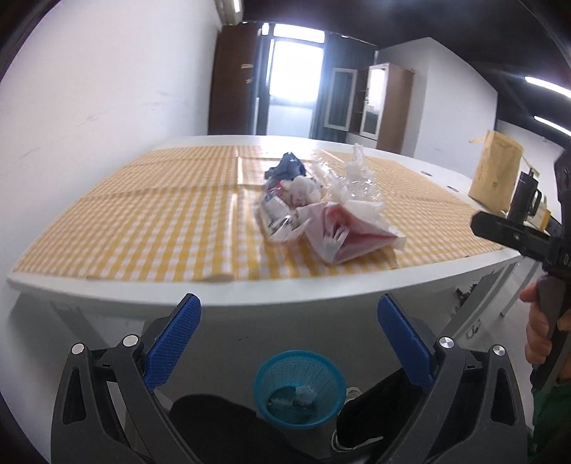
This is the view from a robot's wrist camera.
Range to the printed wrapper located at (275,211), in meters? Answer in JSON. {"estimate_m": 0.309}
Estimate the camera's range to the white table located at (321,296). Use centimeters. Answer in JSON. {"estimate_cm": 20.5}
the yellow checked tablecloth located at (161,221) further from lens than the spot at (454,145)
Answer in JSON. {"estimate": false}
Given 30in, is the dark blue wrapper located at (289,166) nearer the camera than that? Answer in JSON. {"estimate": true}
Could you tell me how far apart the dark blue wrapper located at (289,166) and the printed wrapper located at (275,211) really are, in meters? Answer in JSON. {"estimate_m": 0.143}
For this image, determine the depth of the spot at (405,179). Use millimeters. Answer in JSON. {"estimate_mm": 702}
